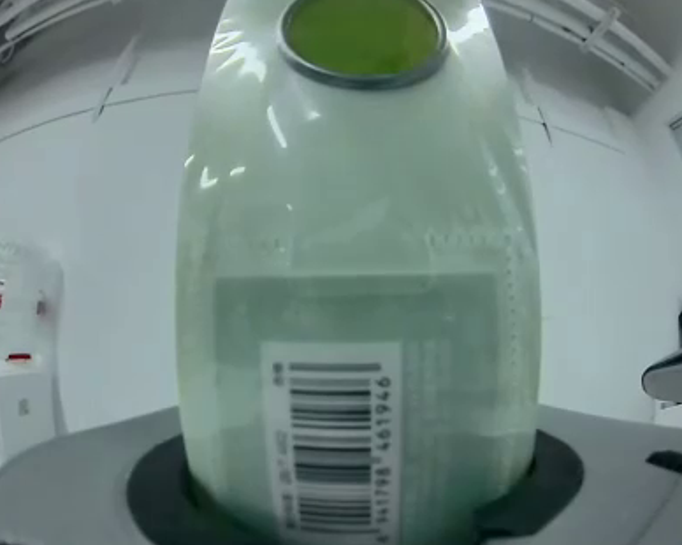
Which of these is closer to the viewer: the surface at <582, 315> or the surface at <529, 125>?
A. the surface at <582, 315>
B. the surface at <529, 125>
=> A. the surface at <582, 315>
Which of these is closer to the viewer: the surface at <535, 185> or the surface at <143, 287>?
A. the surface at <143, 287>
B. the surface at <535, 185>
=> A. the surface at <143, 287>
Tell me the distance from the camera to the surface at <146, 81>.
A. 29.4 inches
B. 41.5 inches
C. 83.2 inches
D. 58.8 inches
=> B. 41.5 inches
